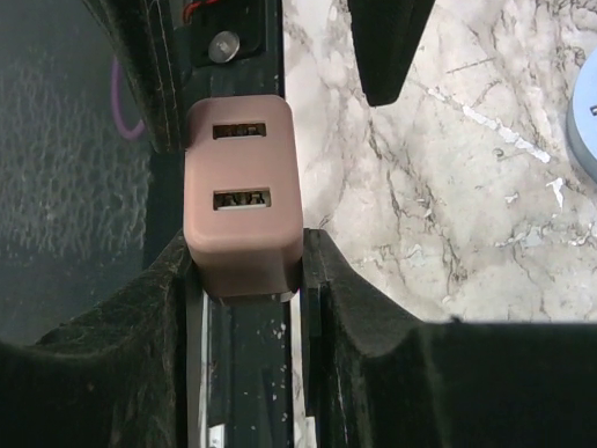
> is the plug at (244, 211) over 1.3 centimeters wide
Yep.
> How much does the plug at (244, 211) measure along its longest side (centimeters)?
4.9 centimeters or so.
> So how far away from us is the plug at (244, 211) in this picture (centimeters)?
Estimated at 10.7 centimeters.
